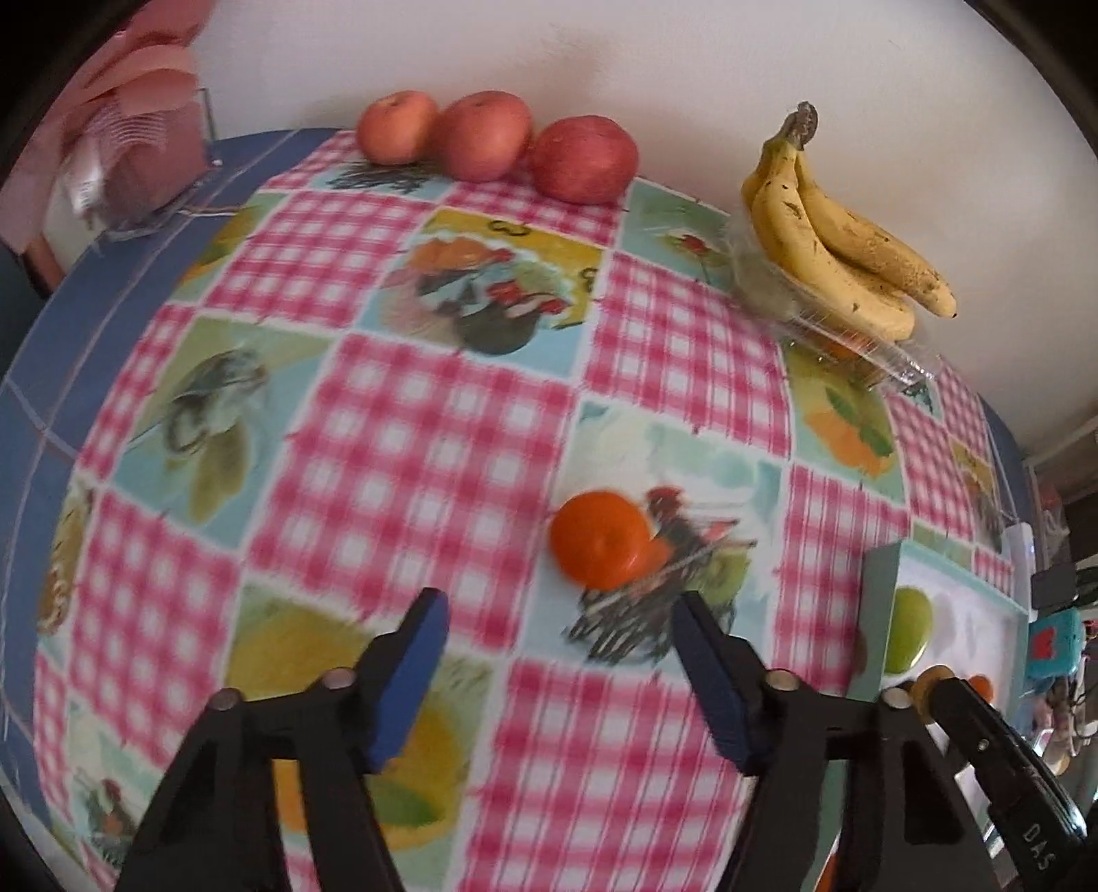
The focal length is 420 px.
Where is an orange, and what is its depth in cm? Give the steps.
Pixel: (600, 534)
Opposite edges: (578, 495), (624, 584)
Apparent size = √((624 − 578)² + (584 − 495)²) = 100 px
True size ≈ 3.8 cm
Distance from the camera = focal length × true size / apparent size = 420 × 3.8 / 100 = 16.0 cm
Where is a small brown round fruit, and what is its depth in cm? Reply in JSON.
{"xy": [386, 141], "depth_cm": 21.9}
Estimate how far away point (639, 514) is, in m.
0.155
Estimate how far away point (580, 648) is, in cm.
16.2
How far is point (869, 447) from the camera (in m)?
0.229
